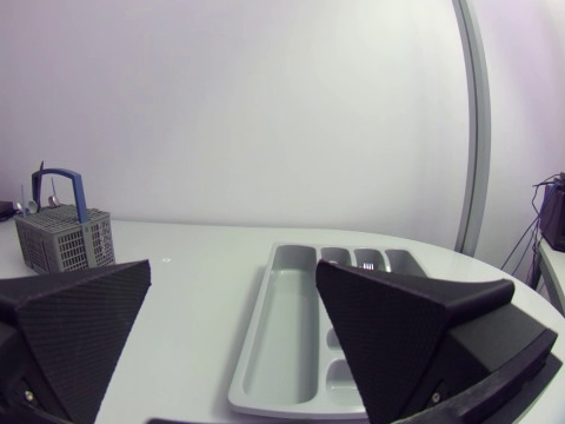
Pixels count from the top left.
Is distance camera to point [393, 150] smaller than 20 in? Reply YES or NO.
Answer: NO
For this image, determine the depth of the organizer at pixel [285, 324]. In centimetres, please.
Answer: About 36.4 cm from the camera.
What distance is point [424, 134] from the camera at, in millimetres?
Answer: Roughly 780 mm.
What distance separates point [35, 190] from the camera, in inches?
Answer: Maybe 16.0 in.
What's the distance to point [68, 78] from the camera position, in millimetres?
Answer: 644 mm from the camera.
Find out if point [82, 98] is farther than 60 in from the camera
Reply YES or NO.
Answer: NO
